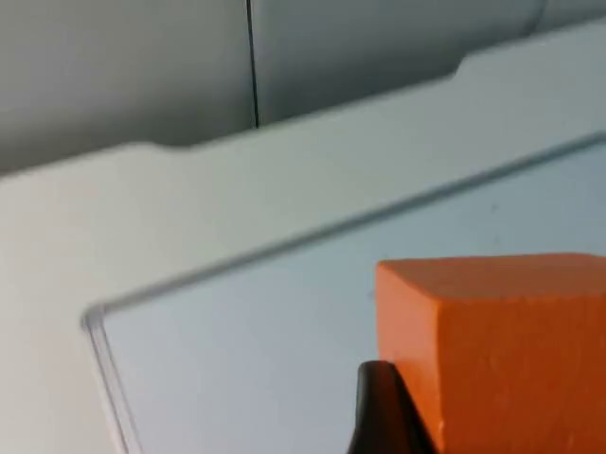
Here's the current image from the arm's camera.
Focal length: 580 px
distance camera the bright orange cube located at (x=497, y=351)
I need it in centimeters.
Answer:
Approx. 9.0 cm
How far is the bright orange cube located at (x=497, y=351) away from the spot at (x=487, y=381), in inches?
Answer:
Approx. 0.2 in
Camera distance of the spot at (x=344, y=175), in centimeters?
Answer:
Approx. 64.1 cm
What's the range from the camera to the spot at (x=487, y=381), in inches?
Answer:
Approx. 3.5 in
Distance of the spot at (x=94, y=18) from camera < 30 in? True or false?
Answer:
True
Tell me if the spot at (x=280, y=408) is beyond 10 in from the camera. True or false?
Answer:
True
